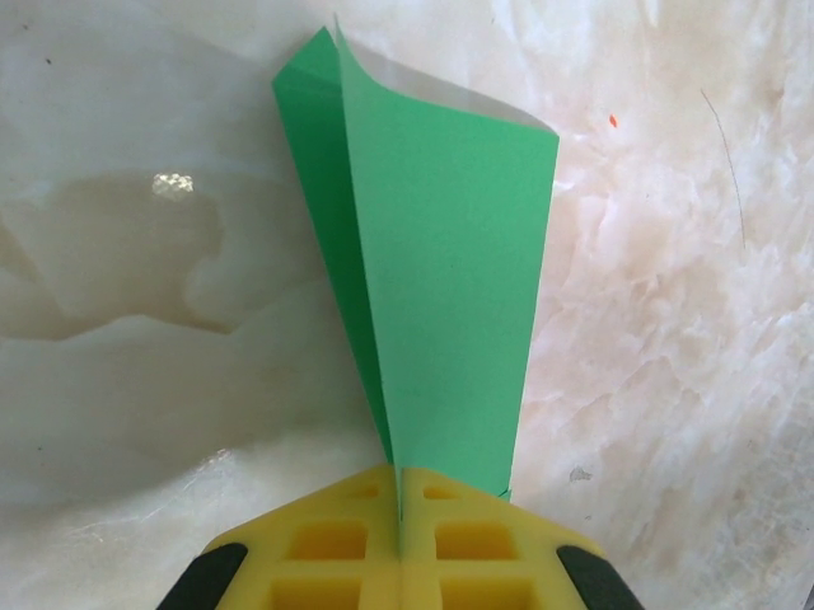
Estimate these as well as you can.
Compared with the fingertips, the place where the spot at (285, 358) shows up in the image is higher.
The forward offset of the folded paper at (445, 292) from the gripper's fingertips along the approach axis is 0.040 meters.
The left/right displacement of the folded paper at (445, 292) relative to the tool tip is 0.010 meters right.
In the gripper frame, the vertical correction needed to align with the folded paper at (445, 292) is 0.023 meters up.
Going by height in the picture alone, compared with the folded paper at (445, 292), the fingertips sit lower.
